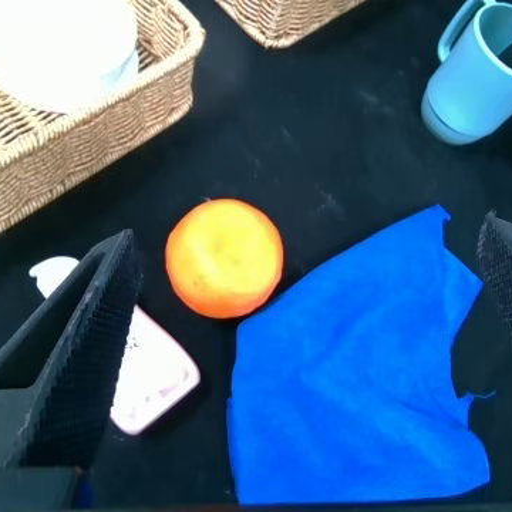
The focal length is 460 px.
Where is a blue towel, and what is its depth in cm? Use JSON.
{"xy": [352, 434], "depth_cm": 26.8}
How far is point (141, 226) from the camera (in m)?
0.32
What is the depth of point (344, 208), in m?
0.36
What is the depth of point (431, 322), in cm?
30.6
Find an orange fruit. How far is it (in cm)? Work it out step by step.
Position in the image: (225, 246)
Edge pixels: (224, 199), (224, 317)
Span in pixels = 317 − 199 = 118 px
Real span ≈ 7.2 cm
Depth = focal length × real span ÷ span in pixels = 460 × 7.2 ÷ 118 = 28.1 cm
